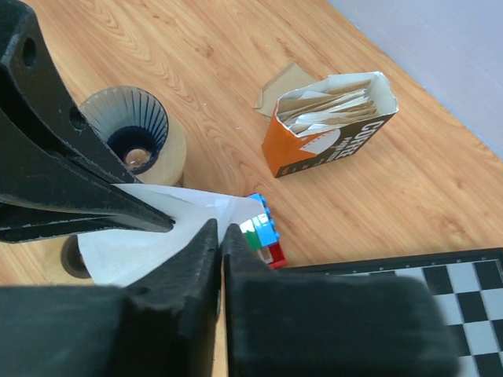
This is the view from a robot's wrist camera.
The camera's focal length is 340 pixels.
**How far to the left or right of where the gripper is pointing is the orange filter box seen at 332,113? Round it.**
right by 12 cm

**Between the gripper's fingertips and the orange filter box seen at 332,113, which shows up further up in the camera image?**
the orange filter box seen at 332,113

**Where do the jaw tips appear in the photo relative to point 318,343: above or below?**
above

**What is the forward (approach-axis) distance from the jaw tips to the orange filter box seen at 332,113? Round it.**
roughly 23 cm

